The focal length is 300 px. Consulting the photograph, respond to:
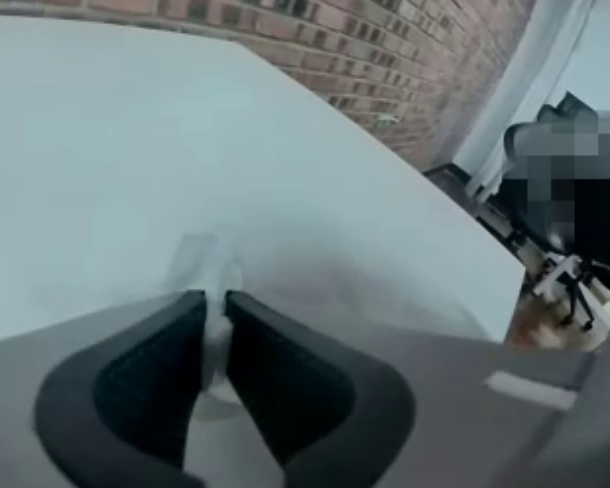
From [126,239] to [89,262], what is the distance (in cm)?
2.5

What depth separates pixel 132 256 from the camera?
138mm

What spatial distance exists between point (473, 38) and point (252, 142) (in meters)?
1.742

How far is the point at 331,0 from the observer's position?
582 millimetres

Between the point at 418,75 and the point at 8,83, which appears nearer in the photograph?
the point at 8,83

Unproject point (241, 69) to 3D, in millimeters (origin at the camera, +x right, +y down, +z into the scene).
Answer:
(-84, -254, 379)

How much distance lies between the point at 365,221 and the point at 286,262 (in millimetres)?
94

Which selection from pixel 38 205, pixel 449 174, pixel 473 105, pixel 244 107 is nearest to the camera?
pixel 38 205

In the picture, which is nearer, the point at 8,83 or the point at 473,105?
the point at 8,83

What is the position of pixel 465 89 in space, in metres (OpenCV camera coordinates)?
(1.115, -0.917, 1.778)

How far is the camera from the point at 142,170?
6.89 inches

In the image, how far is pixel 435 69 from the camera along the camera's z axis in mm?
1257

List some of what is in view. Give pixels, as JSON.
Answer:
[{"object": "thin white tissue", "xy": [203, 258]}]

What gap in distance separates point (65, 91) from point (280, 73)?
349 millimetres

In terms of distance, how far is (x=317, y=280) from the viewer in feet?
0.635

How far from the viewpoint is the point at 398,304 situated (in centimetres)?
21.2

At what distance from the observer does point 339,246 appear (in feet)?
0.726

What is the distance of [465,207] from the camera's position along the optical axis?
247.1 cm
